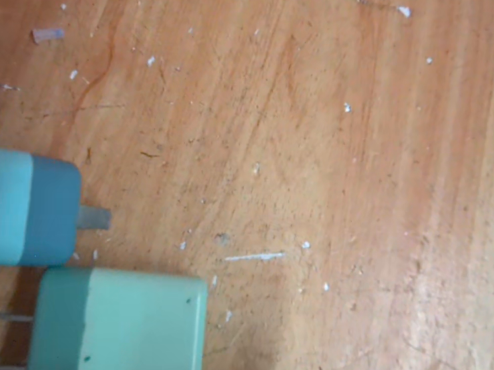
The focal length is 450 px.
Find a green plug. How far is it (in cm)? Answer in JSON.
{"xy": [116, 353], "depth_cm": 11.8}
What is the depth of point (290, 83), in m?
0.169
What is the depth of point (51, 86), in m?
0.157
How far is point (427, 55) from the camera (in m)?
0.179
